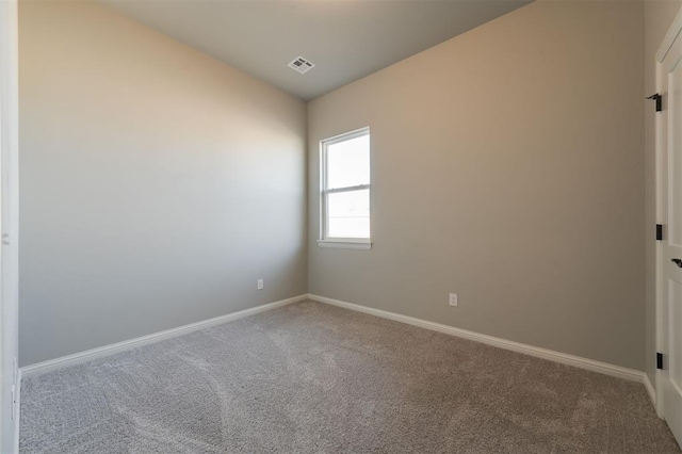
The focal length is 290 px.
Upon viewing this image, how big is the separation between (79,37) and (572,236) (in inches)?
162

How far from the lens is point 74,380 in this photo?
1961mm

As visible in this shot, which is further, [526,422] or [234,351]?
[234,351]

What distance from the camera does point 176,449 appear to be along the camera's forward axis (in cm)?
137

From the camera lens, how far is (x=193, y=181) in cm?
290

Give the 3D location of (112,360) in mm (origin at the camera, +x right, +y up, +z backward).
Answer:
(-1805, -1056, -2256)

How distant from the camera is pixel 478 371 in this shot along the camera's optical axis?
2.06m

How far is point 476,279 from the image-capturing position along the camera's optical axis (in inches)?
103

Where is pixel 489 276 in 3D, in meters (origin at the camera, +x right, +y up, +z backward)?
(1.32, -0.44, -2.54)

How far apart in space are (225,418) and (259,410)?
0.18 m

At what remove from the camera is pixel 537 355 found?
2283 millimetres

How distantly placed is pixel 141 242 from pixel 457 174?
298 centimetres

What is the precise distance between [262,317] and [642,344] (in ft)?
10.6

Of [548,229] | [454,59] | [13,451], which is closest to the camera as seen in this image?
[13,451]

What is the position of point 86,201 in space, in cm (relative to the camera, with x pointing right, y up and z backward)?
(-203, 20, -228)

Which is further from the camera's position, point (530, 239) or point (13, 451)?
point (530, 239)

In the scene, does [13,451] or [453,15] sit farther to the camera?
[453,15]

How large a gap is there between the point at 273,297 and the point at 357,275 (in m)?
1.11

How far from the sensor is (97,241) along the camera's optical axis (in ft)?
7.63

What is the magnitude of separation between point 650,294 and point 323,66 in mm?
3392

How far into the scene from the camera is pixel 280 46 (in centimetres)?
286

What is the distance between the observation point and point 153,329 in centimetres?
262

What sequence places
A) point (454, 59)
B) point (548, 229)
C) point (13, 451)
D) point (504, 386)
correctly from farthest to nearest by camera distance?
point (454, 59), point (548, 229), point (504, 386), point (13, 451)
